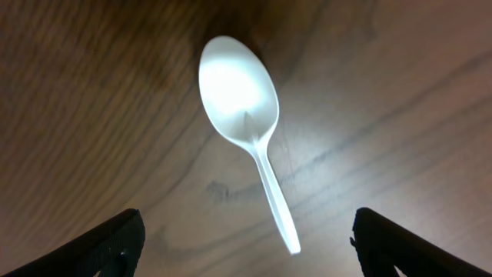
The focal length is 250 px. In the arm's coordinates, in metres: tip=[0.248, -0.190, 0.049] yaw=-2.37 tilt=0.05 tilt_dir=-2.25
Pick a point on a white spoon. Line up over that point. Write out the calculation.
White spoon: pixel (238, 93)
Going straight down, the gripper lands at: (238, 152)
Offset right in the picture ≈ -0.001 m
Offset up in the picture ≈ 0.038 m
Picture right, in the arm's axes = (cos(yaw), sin(yaw)) = (cos(-2.37), sin(-2.37)) = (-0.717, -0.697)
Picture up, in the arm's axes = (-sin(yaw), cos(yaw)) = (0.697, -0.717)
Move = offset right × picture right + offset up × picture up = -0.001 × (-0.717, -0.697) + 0.038 × (0.697, -0.717) = (0.027, -0.027) m
Goal = tip + move = (0.248, -0.190) + (0.027, -0.027) = (0.275, -0.217) m
Distance to move = √(0.027² + (-0.027)²) = 0.038 m
Lined up before the move (within 0.02 m)? 0.038 ≥ 0.02, so no
